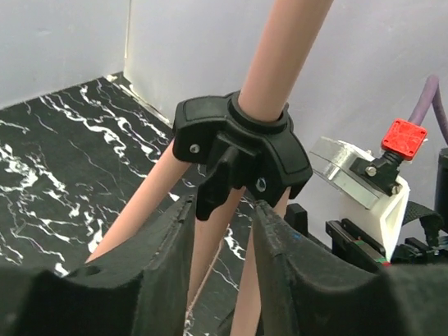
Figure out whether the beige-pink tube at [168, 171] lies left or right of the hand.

Left

